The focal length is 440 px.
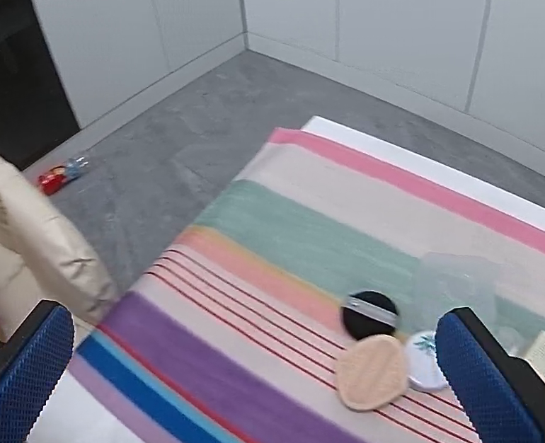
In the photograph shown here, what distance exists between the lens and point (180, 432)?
0.344 meters

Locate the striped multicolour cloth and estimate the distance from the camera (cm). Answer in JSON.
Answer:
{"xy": [250, 395], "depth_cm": 36.5}

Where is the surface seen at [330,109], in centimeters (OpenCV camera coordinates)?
(18.9, -35.7, 136.0)

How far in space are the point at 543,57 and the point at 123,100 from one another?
1262 mm

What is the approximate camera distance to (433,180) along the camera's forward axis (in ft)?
1.684

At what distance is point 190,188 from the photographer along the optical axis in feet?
3.878

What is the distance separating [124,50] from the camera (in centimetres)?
122.7

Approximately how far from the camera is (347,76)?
140.7 centimetres

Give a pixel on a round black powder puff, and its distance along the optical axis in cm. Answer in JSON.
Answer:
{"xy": [369, 311], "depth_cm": 39.5}

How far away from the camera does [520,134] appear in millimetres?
1089

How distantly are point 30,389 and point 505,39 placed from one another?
1190mm

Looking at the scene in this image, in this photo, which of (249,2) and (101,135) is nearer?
(101,135)

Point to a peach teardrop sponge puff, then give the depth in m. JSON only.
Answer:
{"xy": [369, 374], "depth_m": 0.350}

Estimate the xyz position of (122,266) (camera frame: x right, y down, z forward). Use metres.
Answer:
(-0.370, 0.115, 1.033)

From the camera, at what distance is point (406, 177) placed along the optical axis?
51.8cm

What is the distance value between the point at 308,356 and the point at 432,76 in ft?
3.470

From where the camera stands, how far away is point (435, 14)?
1031 mm

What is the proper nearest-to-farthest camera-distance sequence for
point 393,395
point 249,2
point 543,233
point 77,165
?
point 393,395
point 543,233
point 77,165
point 249,2

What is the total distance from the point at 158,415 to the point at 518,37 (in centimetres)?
110.8

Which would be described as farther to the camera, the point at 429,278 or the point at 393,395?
the point at 429,278
